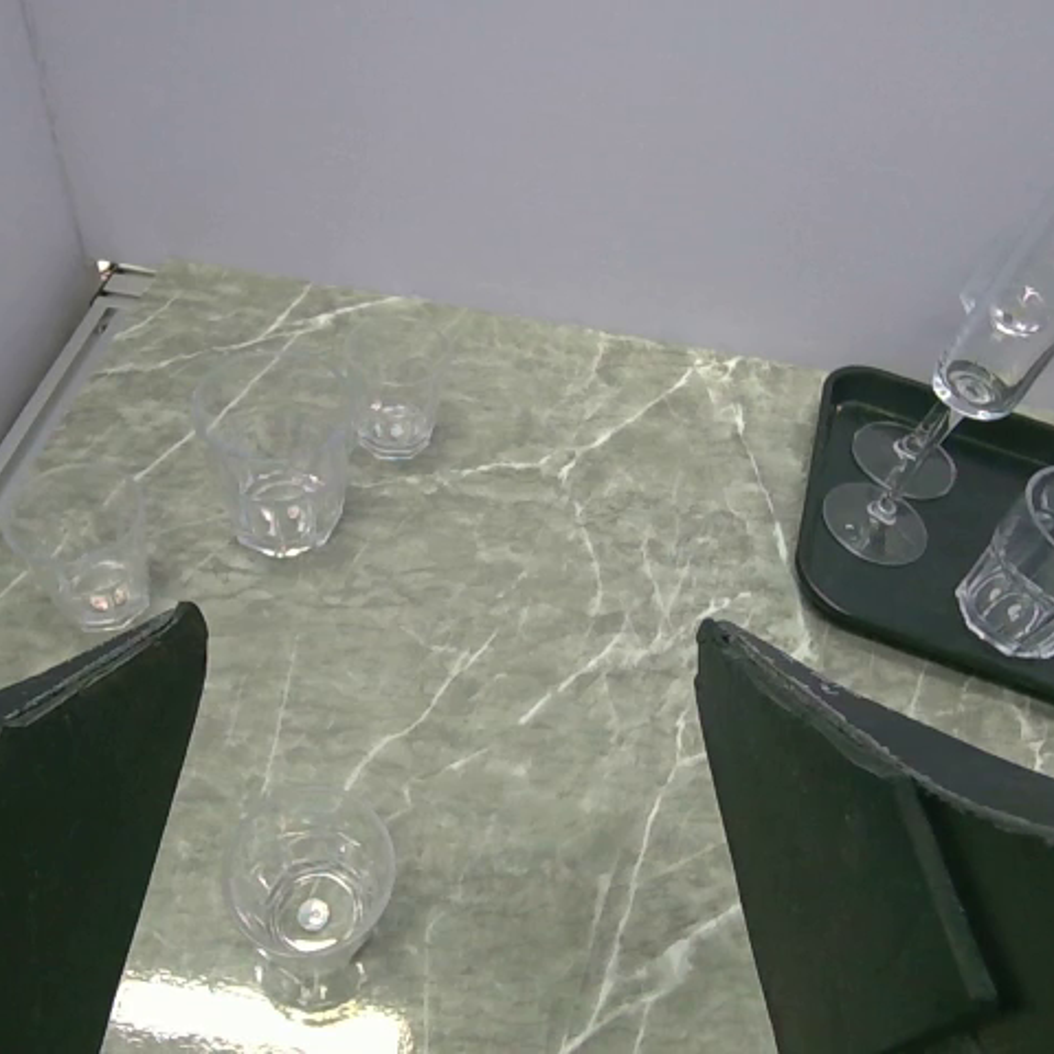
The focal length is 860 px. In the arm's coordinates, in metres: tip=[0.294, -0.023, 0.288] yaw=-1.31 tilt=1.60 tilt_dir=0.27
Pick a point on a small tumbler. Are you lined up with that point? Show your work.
Small tumbler: pixel (73, 521)
Spot straight below the gripper: (380, 1004)
Offset right in the image ≈ -0.198 m
Offset up in the image ≈ 0.237 m
Image right, in the arm's axes = (cos(yaw), sin(yaw)) = (cos(-1.31), sin(-1.31)) = (0.258, -0.966)
Image up, in the arm's axes = (-sin(yaw), cos(yaw)) = (0.966, 0.258)
Move = offset right × image right + offset up × image up = -0.198 × (0.258, -0.966) + 0.237 × (0.966, 0.258) = (0.178, 0.252) m
New position = tip + move = (0.294, -0.023) + (0.178, 0.252) = (0.472, 0.229) m
Distance to move = √(0.178² + 0.252²) = 0.309 m
Lined up (within 0.02 m)? 0.309 ≥ 0.02, so no
